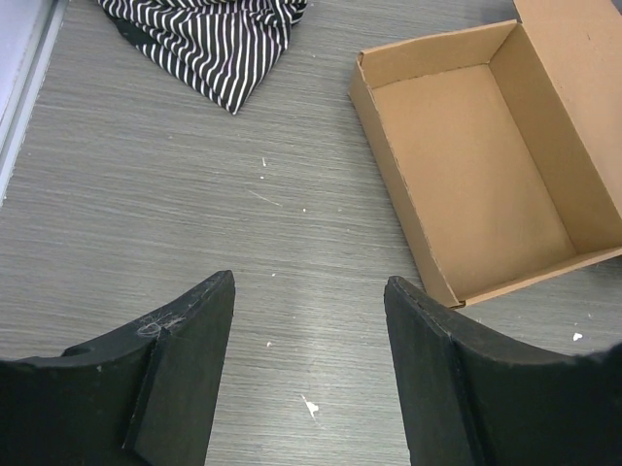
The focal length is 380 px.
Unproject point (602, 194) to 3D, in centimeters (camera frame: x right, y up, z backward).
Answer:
(27.9, 3.9, -36.2)

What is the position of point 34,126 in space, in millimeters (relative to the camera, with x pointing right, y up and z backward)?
(-284, 111, -386)

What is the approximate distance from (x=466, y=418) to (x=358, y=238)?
31.9 cm

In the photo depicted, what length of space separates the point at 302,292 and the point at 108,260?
0.19 metres

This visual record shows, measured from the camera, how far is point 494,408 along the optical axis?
0.06 metres

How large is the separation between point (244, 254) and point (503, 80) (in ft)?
1.17

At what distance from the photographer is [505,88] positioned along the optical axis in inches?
17.25

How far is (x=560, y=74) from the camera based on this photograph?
1.331ft

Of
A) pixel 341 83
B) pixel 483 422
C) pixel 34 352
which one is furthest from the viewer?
pixel 341 83

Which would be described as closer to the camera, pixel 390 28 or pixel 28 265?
pixel 28 265

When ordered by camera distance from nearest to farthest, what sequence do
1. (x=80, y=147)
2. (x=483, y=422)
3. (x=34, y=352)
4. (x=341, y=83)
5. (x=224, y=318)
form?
1. (x=483, y=422)
2. (x=224, y=318)
3. (x=34, y=352)
4. (x=80, y=147)
5. (x=341, y=83)

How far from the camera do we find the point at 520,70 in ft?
1.35

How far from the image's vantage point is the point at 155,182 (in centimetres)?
38.4

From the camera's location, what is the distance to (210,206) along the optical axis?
0.38 m

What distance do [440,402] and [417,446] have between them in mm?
29

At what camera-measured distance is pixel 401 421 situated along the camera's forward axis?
1.150 ft

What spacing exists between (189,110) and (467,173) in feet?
1.02

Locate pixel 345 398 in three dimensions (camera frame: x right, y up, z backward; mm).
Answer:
(31, -152, -351)

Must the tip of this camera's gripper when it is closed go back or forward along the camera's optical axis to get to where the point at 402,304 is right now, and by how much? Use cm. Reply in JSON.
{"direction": "back", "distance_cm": 2.9}

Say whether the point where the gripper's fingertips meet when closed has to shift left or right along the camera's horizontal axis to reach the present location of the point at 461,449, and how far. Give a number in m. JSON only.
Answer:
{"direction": "right", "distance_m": 0.032}

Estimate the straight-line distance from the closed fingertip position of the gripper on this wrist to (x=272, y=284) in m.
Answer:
0.23

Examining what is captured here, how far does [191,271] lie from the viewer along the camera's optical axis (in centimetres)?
36.6

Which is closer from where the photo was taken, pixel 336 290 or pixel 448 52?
pixel 336 290

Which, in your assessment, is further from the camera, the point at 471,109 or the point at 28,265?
the point at 471,109

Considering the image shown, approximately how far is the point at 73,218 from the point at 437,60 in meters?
0.41

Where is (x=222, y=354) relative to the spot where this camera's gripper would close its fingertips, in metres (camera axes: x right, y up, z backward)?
(-0.029, -0.026, 0.015)

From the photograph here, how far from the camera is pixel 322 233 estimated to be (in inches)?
15.23
